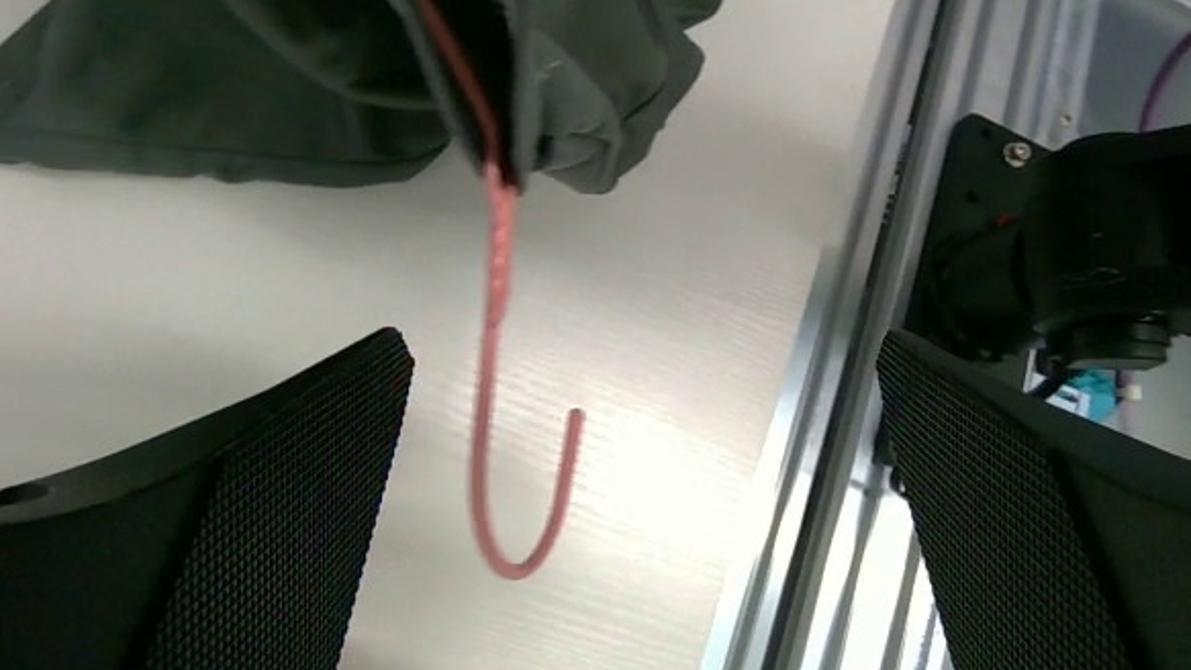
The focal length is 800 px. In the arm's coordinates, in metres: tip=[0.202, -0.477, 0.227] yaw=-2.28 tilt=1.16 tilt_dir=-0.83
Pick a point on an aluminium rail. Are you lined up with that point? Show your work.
Aluminium rail: pixel (899, 164)
Spot straight below the gripper: (514, 425)
Offset right in the picture ~ 0.201 m
Offset up in the picture ~ 0.148 m
Picture right, in the arm's axes = (cos(yaw), sin(yaw)) = (cos(-2.28), sin(-2.28)) = (-0.651, -0.759)
Picture up, in the arm's axes = (-sin(yaw), cos(yaw)) = (0.759, -0.651)
Move = offset right * picture right + offset up * picture up = 0.201 * (-0.651, -0.759) + 0.148 * (0.759, -0.651) = (-0.019, -0.249) m
Target = tip + move = (0.202, -0.477) + (-0.019, -0.249) = (0.183, -0.726) m
Distance to move = sqrt((-0.019)**2 + (-0.249)**2) = 0.250 m
Lined up (within 0.02 m)? 0.250 >= 0.02, so no
